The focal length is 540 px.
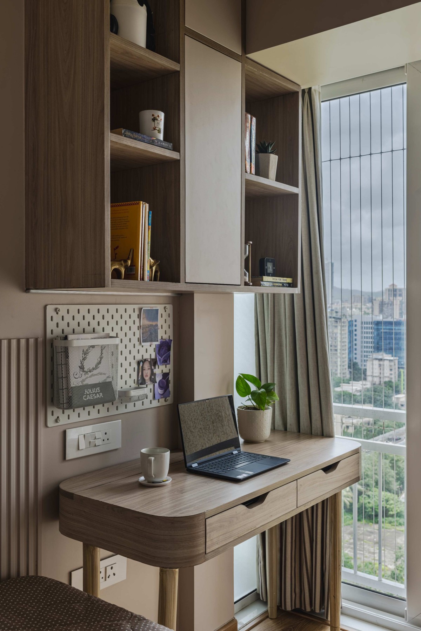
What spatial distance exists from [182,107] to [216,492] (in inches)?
45.9

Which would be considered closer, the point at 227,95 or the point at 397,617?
the point at 227,95

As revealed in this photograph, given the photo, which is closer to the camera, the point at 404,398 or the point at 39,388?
the point at 39,388

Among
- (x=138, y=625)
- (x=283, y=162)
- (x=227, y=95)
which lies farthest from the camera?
(x=283, y=162)

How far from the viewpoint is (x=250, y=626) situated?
2365 mm

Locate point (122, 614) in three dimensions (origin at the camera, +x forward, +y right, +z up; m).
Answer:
(1.28, -0.21, -0.71)

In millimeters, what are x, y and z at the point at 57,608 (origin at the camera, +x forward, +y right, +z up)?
(1290, -366, -701)

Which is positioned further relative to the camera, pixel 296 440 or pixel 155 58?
pixel 296 440

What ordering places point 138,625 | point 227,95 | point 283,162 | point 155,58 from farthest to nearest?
point 283,162 > point 227,95 > point 155,58 > point 138,625

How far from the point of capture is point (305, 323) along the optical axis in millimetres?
2410

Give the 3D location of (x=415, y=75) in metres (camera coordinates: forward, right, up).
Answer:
(2.21, 0.84, 0.99)

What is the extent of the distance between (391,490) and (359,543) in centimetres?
30

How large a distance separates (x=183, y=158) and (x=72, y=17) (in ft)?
1.59

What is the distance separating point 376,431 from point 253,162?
1.27 metres

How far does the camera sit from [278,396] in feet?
7.89

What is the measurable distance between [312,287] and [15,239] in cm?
130

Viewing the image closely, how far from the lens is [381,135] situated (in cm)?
235

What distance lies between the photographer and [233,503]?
4.94 feet

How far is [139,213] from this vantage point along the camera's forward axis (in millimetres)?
1552

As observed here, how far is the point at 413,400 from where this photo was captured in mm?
2232

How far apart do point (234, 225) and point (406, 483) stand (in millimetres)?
1313

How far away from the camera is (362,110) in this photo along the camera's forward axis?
2389mm

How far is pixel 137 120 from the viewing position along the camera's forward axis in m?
1.78
